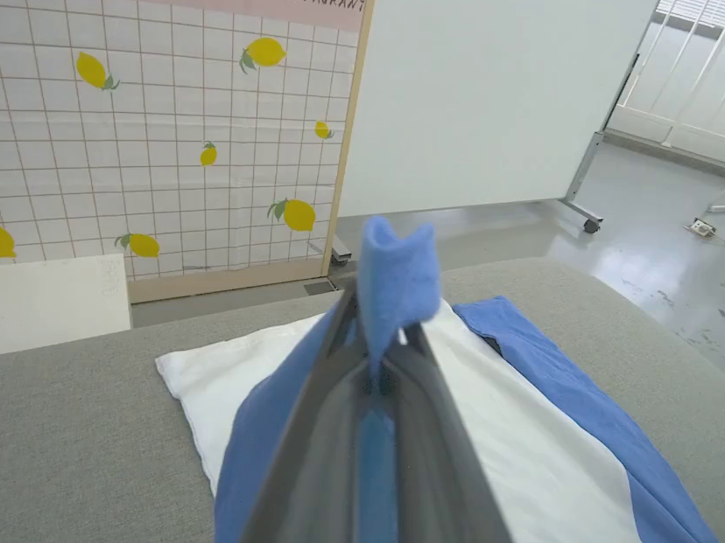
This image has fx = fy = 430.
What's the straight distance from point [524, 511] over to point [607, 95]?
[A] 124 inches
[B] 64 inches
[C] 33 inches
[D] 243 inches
B
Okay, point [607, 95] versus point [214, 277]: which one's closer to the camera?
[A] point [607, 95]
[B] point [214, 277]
B
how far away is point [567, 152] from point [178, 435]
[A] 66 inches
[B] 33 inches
A
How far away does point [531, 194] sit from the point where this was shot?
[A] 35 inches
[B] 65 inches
B
